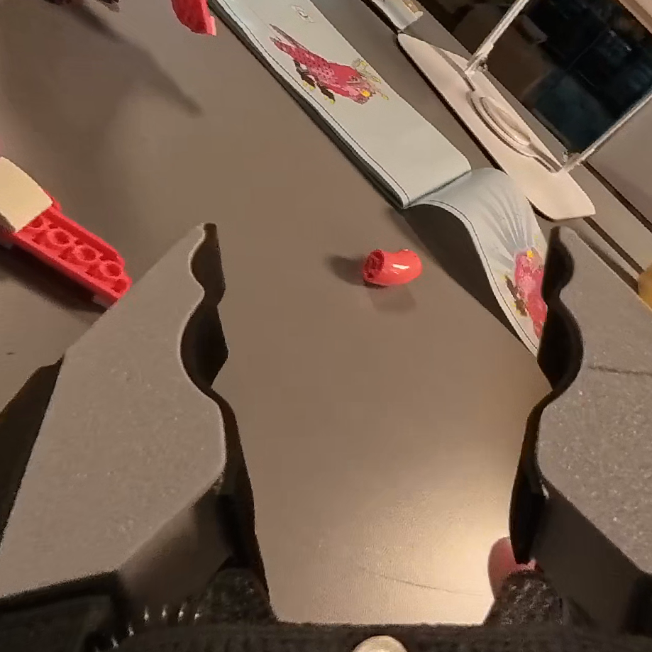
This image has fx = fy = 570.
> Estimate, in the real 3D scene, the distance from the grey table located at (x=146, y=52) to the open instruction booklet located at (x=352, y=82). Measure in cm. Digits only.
15.6
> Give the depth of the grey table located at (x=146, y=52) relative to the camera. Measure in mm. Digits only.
260
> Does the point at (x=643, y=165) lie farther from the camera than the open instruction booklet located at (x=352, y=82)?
Yep
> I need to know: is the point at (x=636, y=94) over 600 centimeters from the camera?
Nope
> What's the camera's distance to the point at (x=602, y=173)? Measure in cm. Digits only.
379.7
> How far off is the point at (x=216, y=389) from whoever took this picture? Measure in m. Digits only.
0.179
